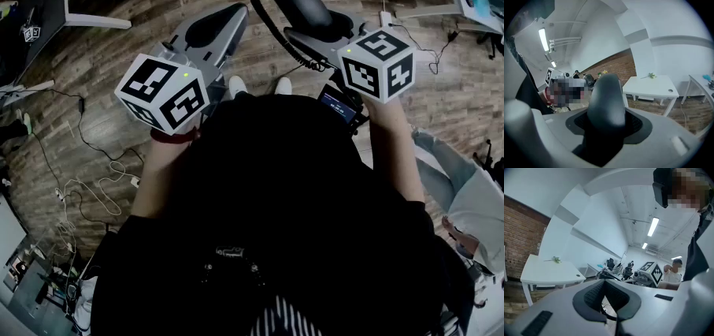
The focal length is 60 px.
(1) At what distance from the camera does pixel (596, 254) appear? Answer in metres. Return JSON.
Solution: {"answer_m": 2.09}
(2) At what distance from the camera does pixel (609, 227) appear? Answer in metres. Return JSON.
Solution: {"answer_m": 1.97}
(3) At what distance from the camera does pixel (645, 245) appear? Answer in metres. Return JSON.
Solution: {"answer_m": 3.57}
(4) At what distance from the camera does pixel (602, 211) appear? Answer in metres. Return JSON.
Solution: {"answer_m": 1.42}
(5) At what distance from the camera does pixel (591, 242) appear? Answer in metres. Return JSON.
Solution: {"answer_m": 1.72}
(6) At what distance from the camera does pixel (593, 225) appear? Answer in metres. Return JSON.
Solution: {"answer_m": 1.36}
